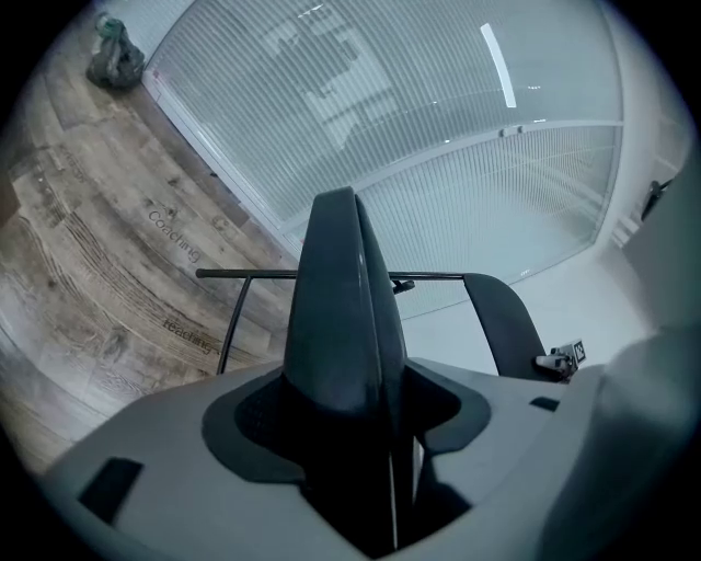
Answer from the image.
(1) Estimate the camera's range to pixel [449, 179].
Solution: about 55.9 cm
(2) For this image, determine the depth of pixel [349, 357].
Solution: about 8.8 cm
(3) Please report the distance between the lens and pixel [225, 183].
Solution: about 52.0 cm
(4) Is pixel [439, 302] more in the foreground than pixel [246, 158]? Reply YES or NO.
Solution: NO
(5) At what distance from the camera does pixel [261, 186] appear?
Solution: about 59.1 cm
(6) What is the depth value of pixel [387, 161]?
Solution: about 52.7 cm
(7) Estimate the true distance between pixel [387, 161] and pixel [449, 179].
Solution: about 27.6 cm
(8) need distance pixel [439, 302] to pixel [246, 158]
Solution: about 141.9 cm
